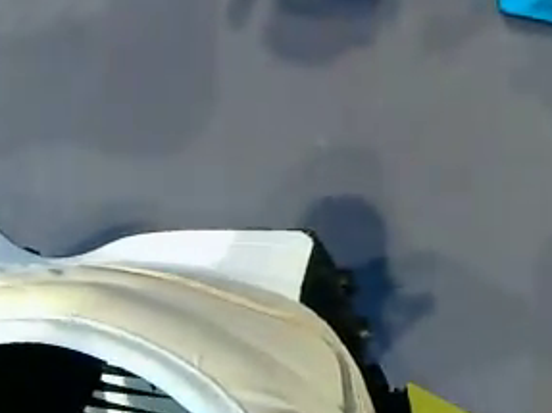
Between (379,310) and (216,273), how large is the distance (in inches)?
8.83

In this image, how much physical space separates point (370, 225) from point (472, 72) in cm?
15.1

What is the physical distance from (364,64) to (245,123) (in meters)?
0.10

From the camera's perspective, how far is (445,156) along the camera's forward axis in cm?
29.3

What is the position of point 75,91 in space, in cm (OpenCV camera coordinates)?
(-19.7, -11.0, 34.6)

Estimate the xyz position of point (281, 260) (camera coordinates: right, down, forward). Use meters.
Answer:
(0.002, 0.016, 0.121)

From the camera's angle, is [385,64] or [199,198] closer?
[385,64]

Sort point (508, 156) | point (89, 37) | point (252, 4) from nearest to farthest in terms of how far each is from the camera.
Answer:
point (508, 156), point (252, 4), point (89, 37)

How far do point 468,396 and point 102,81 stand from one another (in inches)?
17.04

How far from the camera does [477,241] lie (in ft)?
0.95

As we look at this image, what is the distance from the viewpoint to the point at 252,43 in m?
0.32

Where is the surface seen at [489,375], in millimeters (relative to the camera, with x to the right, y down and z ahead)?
(178, 147, 291)

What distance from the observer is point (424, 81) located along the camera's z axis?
0.29m

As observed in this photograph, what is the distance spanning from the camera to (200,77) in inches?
12.76

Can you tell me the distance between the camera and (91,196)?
0.34 meters

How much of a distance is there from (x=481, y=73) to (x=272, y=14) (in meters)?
0.18

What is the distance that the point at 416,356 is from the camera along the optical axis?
11.86 inches

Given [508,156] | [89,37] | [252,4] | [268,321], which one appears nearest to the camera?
[268,321]

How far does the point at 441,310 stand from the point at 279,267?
23.0 cm

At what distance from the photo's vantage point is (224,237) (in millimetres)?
131

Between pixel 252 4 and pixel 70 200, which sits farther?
pixel 70 200

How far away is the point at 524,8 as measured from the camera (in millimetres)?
259

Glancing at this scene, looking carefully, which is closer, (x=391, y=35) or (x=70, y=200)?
(x=391, y=35)
